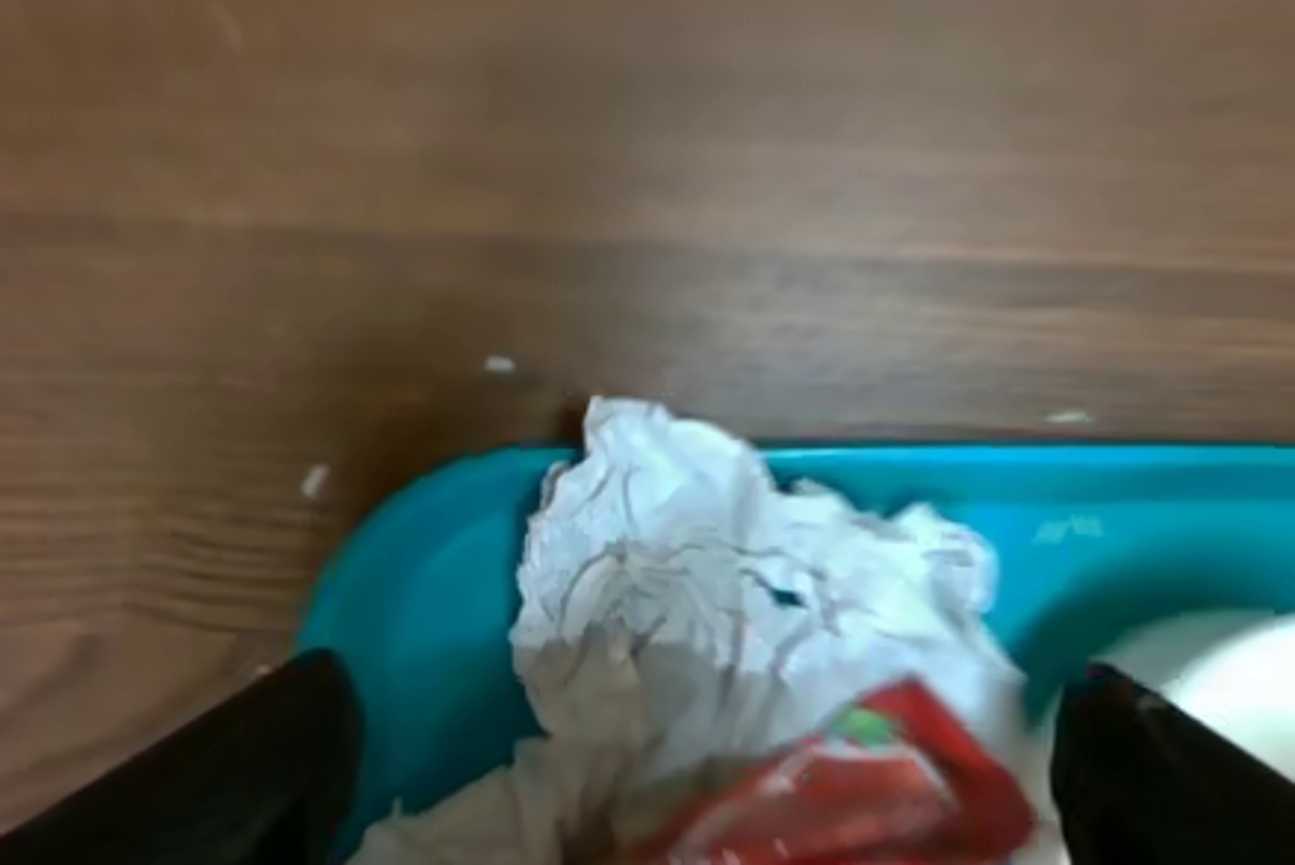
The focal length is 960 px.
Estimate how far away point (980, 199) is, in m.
0.219
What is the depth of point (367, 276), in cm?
20.6
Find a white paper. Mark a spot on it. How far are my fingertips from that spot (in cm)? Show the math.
Where the fingertips would meet: at (701, 702), depth ≈ 9.5 cm
White paper: at (738, 600), depth ≈ 20.2 cm
Forward = object depth − fingertip depth = 20.2 − 9.5 = 10.7 cm
Right of the fingertips ≈ 0.7 cm
Down from the fingertips ≈ 1.6 cm
Total distance = √(forward² + right² + down²) = √(10.7² + 0.7² + 1.6²) = 10.8 cm
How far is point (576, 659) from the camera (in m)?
0.201
